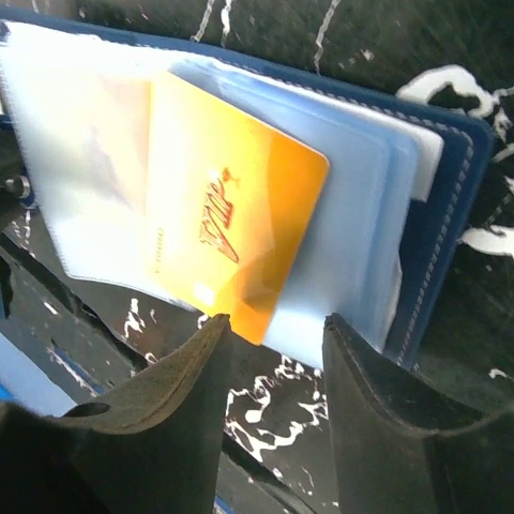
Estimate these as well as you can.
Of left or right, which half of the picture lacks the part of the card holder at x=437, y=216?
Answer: left
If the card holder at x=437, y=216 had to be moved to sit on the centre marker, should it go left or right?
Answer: left
